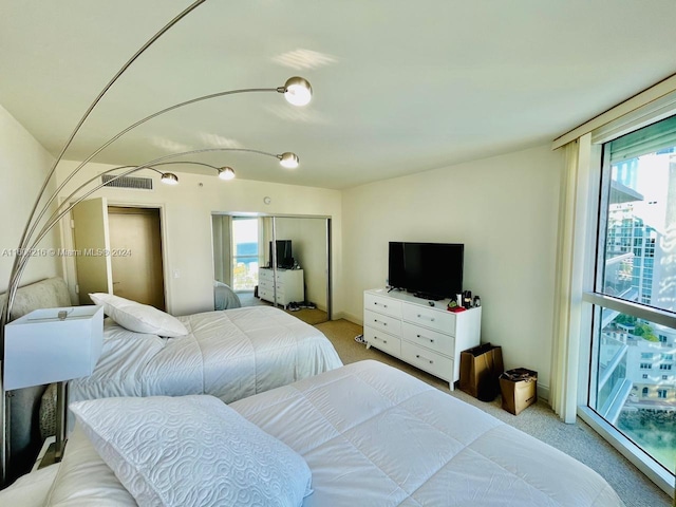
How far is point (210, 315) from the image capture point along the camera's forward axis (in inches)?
120

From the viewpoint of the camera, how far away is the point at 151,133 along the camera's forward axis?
2.26 metres

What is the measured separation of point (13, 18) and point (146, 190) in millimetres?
2586

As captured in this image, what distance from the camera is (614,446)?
2072 mm

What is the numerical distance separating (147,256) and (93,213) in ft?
4.22

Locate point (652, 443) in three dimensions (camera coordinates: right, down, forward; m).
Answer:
(2.17, 1.31, 1.91)

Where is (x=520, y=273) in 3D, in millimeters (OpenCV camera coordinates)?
(1872, 201, 2838)

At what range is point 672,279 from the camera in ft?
5.71

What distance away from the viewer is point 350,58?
4.36 ft

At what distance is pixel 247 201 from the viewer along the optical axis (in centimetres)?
411

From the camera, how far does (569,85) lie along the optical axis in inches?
61.6

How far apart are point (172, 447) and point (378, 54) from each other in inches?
67.3

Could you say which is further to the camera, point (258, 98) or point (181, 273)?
point (181, 273)

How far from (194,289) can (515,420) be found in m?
3.86

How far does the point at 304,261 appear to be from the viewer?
16.4ft

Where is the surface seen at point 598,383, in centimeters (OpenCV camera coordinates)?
(224, 112, 238)

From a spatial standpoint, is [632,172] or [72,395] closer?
[72,395]

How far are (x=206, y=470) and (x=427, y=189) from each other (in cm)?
362

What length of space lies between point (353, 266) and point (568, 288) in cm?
316

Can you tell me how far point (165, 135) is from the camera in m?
2.31

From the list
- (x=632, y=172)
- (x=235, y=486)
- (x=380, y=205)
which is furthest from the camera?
(x=380, y=205)

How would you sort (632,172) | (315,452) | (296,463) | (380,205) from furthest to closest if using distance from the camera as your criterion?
(380,205) → (632,172) → (315,452) → (296,463)
